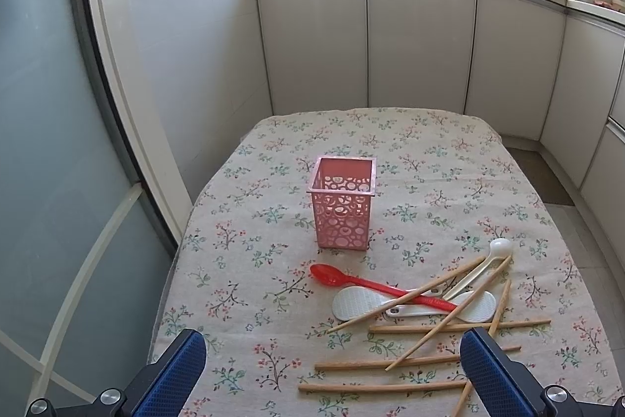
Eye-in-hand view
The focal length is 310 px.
The red spoon located at (334, 276) is the destination. Which way should the long white spoon located at (499, 248) be pushed: left or right?
left
Relative to the photo, should the pink perforated holder located at (343, 204) be pushed down or up so it arrives at the red spoon located at (334, 276)?
down
in this photo, which way does the pink perforated holder located at (343, 204) have to slide to end up at the long white spoon located at (499, 248): right or left?
right
